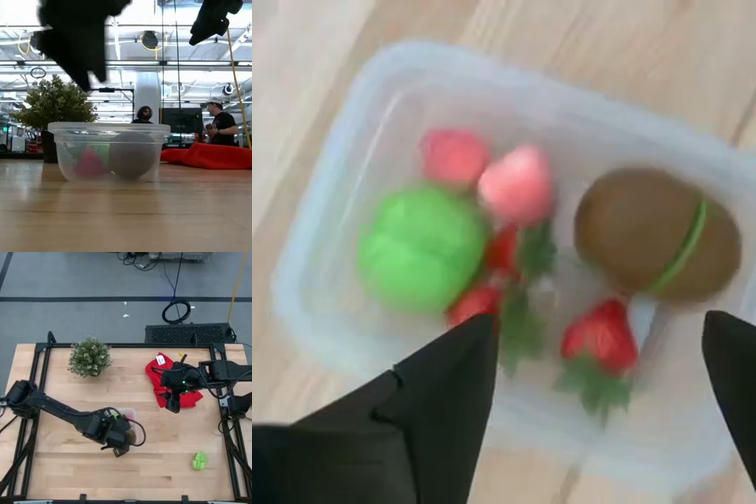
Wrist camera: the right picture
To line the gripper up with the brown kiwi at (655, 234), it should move 22 millimetres right and 9 millimetres up.
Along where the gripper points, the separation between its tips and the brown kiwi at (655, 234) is 55 millimetres.
